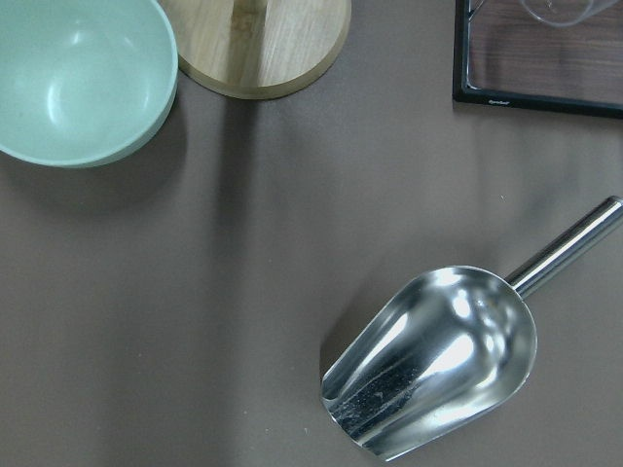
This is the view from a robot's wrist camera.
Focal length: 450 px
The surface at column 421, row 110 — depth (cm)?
35.0 cm

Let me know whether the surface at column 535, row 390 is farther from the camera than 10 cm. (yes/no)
yes

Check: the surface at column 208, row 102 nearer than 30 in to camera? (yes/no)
yes

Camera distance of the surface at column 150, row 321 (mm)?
316 mm

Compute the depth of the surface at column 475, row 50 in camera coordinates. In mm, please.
352 mm

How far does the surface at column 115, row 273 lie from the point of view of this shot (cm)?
31.8 cm

